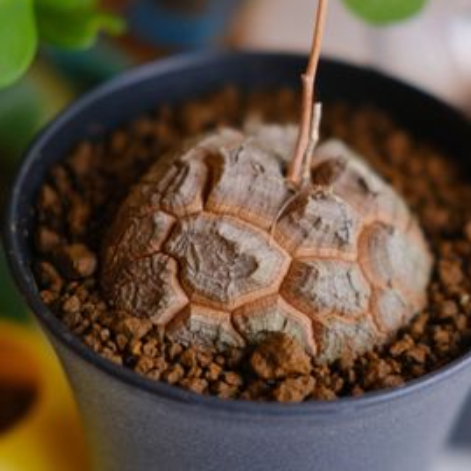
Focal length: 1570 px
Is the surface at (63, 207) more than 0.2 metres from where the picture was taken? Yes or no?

Yes.

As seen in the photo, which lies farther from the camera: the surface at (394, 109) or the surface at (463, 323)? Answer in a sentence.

For the surface at (394, 109) versus the surface at (463, 323), the deeper object is the surface at (394, 109).

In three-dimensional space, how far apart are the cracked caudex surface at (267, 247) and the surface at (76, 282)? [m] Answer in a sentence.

Between the cracked caudex surface at (267, 247) and the surface at (76, 282), the distance is 0.041 metres.

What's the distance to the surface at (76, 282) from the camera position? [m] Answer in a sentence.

From the lens, the surface at (76, 282) is about 0.324 metres away.

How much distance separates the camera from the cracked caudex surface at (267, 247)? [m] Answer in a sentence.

The depth at the cracked caudex surface at (267, 247) is 0.317 metres.

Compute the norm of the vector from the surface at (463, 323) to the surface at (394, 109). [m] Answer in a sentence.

The Euclidean distance from the surface at (463, 323) to the surface at (394, 109) measures 0.073 metres.

